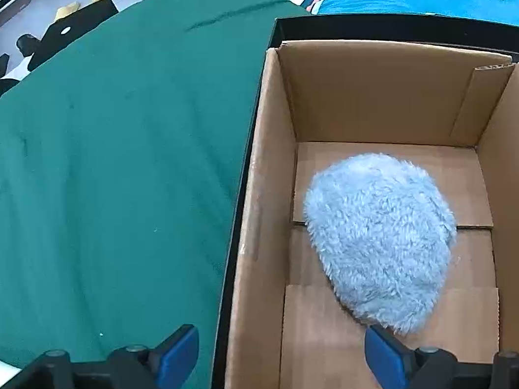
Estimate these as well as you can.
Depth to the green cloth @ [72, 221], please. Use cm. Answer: about 30.3 cm
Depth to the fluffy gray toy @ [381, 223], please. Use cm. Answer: about 16.0 cm
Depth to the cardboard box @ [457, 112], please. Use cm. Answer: about 20.8 cm
